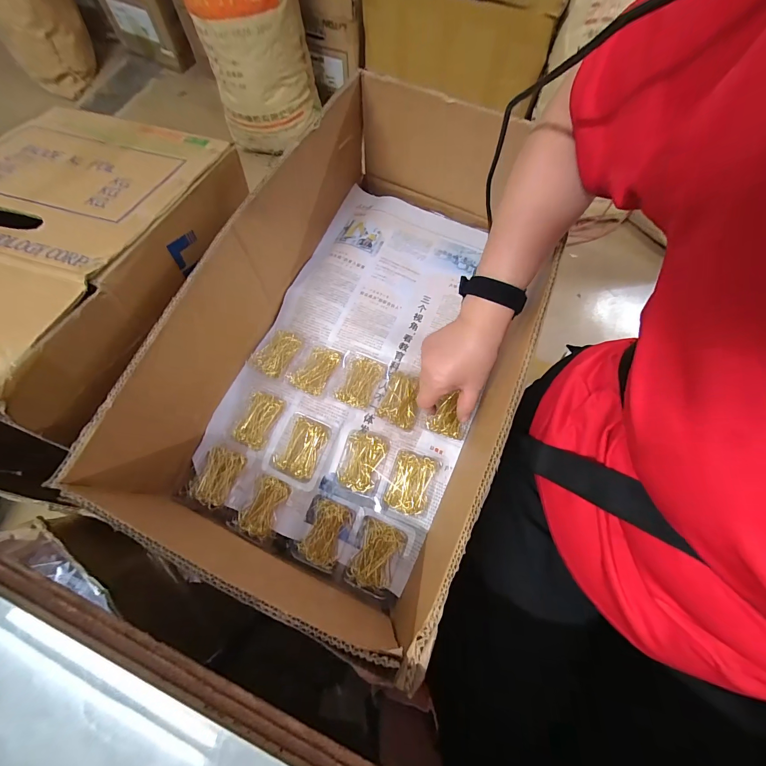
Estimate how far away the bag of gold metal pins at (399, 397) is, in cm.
44.6
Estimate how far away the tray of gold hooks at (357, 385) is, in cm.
45.7
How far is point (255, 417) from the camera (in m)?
0.425
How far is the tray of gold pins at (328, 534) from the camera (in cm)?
41.3
